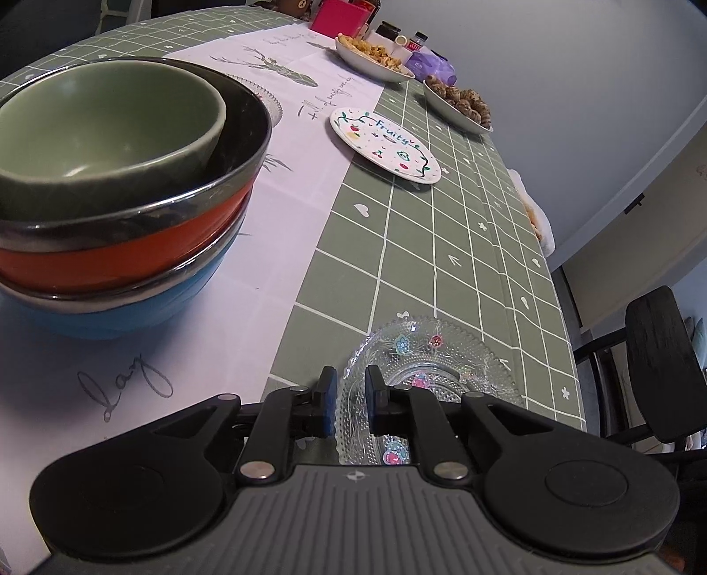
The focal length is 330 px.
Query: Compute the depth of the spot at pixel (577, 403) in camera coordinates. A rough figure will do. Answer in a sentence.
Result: The spot at pixel (577, 403) has a depth from the camera of 0.27 m.
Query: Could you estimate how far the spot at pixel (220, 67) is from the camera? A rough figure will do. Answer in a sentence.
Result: The image puts the spot at pixel (220, 67) at a depth of 0.32 m.
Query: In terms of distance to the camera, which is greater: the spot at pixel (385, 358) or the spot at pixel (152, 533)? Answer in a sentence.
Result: Out of the spot at pixel (385, 358) and the spot at pixel (152, 533), the one further from the camera is the spot at pixel (385, 358).
